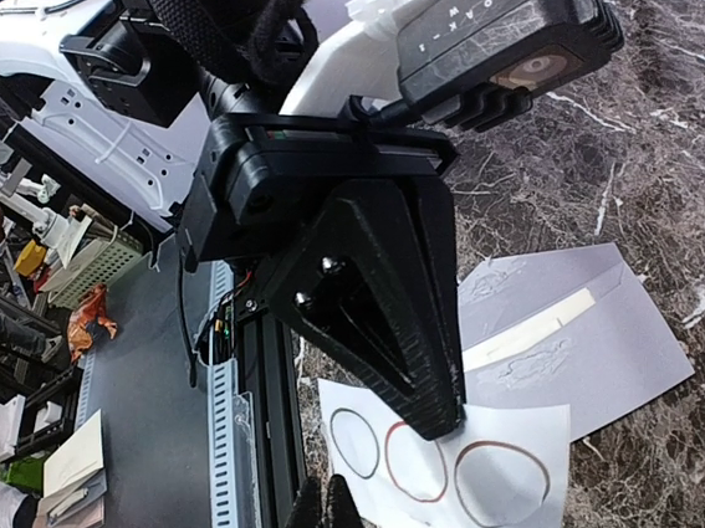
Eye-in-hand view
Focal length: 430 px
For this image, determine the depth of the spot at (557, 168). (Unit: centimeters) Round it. 39 centimeters, roughly.
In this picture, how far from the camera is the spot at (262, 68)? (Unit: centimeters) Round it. Its depth is about 14 centimeters.
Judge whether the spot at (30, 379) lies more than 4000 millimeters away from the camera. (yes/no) no
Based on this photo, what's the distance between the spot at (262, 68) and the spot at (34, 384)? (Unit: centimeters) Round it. 304 centimeters
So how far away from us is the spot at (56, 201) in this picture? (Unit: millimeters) Roughly 1063 millimeters.
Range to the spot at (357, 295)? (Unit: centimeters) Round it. The spot at (357, 295) sits about 14 centimeters away.
